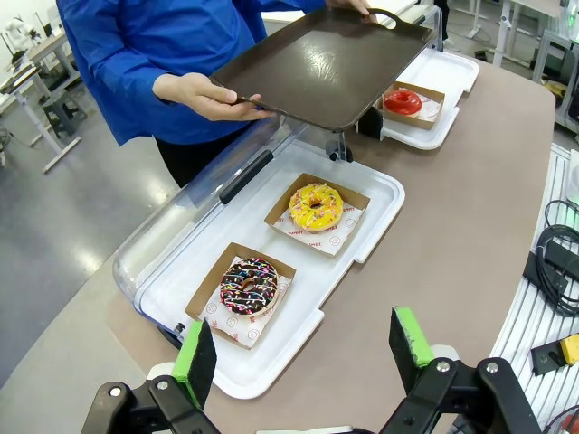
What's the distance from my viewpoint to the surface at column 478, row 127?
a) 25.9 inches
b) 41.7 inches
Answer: a
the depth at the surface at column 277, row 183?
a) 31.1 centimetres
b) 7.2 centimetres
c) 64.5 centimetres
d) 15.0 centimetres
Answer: c
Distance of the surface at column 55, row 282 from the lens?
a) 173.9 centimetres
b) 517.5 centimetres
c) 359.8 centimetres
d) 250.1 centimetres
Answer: a
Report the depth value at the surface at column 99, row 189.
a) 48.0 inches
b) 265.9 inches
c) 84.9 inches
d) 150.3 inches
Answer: c
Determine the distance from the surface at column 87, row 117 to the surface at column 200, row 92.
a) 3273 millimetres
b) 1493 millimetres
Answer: a
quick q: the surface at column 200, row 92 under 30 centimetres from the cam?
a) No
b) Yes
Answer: a
